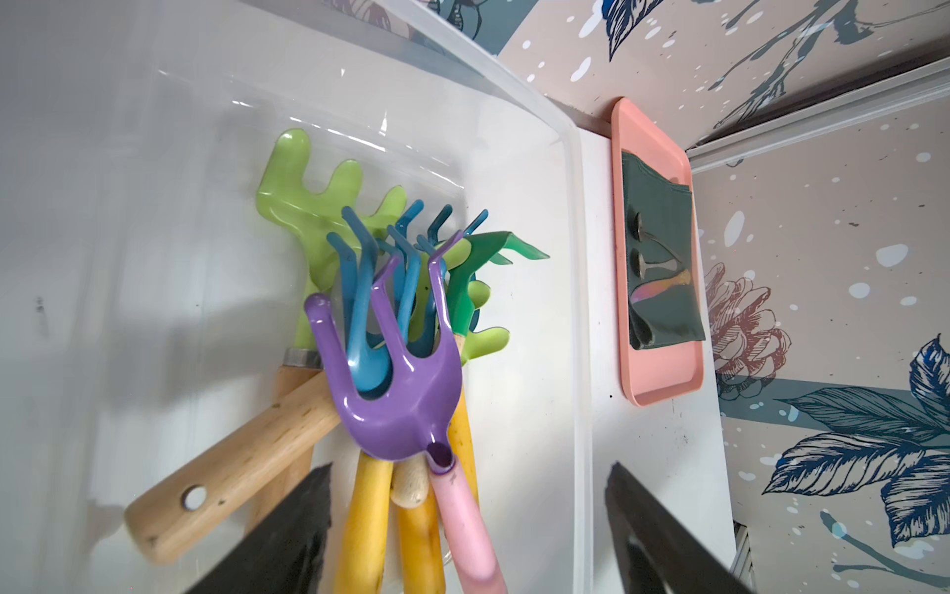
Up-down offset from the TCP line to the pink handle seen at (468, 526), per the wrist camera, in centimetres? 9.6 down
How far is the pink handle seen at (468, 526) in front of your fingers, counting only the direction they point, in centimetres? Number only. 4.2
